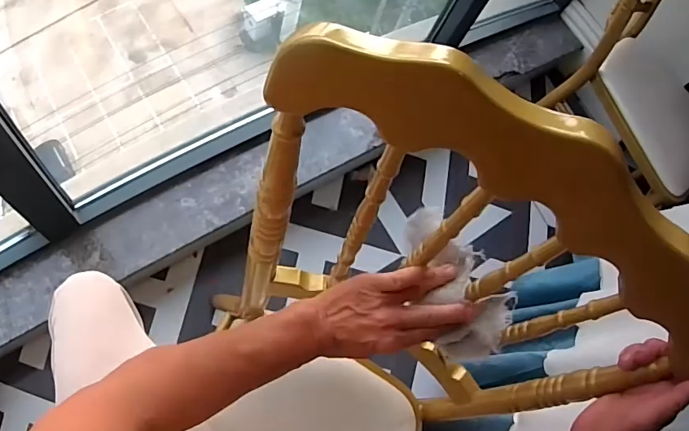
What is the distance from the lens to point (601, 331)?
75.8cm

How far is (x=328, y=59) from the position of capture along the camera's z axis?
0.288 meters

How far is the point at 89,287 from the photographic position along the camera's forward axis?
0.643 meters

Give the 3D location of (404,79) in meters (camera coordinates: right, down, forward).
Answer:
(0.039, -0.083, 0.300)

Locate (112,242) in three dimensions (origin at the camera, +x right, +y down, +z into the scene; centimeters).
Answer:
(-45.7, 5.0, 91.3)

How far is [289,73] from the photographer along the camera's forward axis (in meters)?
0.296

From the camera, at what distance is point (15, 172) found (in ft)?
1.966

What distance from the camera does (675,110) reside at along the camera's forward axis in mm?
1064

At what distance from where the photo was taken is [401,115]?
0.324 meters

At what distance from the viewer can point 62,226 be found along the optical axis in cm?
83.0

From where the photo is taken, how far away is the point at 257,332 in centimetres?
43.6
